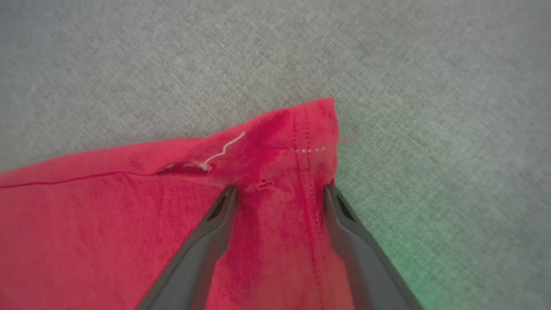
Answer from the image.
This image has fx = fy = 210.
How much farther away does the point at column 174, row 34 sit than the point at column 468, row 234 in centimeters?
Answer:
2.6 centimeters.
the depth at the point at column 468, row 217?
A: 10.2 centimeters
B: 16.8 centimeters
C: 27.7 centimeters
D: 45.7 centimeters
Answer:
A
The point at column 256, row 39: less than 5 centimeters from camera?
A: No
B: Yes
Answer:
A
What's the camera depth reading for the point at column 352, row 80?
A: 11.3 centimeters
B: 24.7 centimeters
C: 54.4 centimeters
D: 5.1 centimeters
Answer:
A
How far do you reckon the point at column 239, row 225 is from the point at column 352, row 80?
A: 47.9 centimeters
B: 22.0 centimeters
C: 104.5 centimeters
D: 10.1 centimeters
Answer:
D
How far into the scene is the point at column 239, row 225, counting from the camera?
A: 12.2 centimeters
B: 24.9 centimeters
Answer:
A
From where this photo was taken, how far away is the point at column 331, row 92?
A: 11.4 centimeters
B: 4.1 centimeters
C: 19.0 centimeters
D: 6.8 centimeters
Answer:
A
